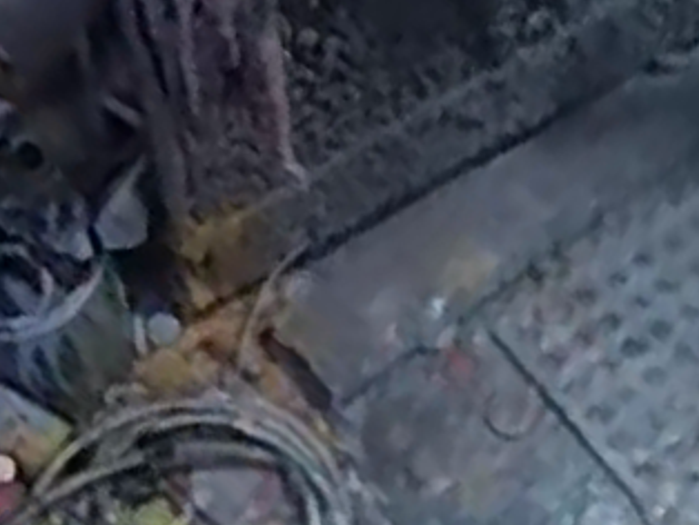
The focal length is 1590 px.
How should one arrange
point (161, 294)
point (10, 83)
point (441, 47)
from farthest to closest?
point (161, 294) > point (441, 47) > point (10, 83)

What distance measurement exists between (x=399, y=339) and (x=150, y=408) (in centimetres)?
27.3

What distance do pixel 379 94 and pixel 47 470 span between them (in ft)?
1.531

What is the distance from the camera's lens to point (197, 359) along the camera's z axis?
64.99 inches

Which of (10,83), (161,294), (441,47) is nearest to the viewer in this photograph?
(10,83)

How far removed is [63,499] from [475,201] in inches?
22.02

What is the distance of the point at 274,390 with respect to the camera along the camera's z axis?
166.2 cm

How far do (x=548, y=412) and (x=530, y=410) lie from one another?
1.9 centimetres

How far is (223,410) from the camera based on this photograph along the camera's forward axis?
1582 millimetres

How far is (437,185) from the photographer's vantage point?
68.06 inches

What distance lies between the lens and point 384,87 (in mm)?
1486

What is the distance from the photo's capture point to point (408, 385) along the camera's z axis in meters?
1.648

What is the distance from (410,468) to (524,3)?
473 mm

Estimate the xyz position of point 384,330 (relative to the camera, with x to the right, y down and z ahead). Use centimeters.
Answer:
(3.5, 7.0, 164.8)

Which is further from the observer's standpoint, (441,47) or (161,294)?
(161,294)

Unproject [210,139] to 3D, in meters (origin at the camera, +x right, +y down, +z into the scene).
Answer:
(-0.122, -0.109, 1.398)

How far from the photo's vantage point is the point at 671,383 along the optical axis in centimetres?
161.8

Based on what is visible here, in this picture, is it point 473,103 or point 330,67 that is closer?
point 330,67

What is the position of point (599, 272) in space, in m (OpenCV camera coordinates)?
(0.268, 0.011, 1.723)

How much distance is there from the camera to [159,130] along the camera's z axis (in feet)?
4.450

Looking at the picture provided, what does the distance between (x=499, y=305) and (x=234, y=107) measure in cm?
45.5

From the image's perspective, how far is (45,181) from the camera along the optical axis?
1392 millimetres
